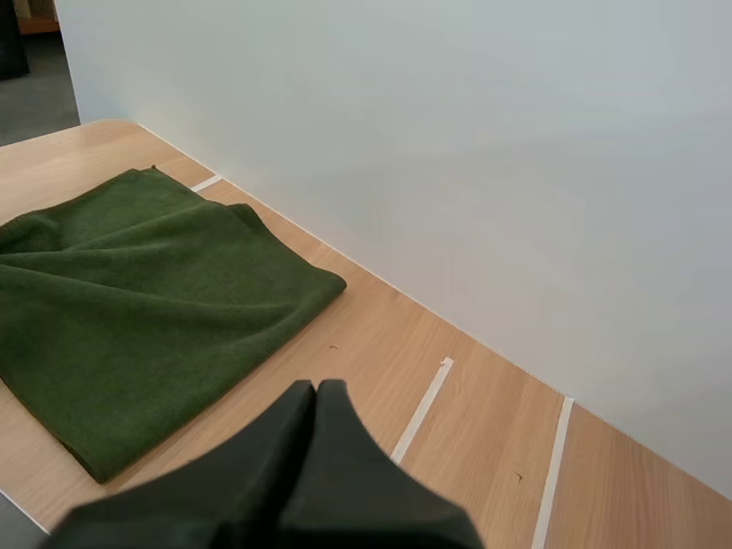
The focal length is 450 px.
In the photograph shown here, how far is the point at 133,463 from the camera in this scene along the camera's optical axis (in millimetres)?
384

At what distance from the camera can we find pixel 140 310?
481mm

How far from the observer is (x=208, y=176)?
69.1 cm

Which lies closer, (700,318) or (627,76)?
(627,76)

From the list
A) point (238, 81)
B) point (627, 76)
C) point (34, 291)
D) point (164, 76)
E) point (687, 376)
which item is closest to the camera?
point (627, 76)

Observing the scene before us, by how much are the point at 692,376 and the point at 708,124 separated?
0.282 metres

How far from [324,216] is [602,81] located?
1.242 feet

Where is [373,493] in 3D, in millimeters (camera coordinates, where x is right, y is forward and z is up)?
(0, 60, -30)

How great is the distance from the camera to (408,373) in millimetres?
543

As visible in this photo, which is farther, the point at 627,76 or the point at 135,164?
the point at 135,164

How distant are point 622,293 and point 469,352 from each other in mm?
202

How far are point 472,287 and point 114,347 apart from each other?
41.8 centimetres

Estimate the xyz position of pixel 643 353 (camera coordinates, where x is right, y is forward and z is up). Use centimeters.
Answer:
(31.6, 51.0, -8.8)

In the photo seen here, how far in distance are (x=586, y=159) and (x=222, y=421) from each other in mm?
440

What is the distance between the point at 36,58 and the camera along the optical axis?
198.4 cm

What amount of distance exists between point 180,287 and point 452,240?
1.098ft

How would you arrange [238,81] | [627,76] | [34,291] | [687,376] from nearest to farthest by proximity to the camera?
[627,76], [34,291], [687,376], [238,81]

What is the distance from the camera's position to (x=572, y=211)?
0.464m

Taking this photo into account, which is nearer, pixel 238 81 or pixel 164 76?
pixel 238 81

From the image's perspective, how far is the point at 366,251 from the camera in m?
0.634

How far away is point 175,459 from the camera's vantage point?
1.304 ft

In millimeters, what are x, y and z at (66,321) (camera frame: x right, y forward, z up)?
(-305, 441, -44)

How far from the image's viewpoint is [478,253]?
0.547 m
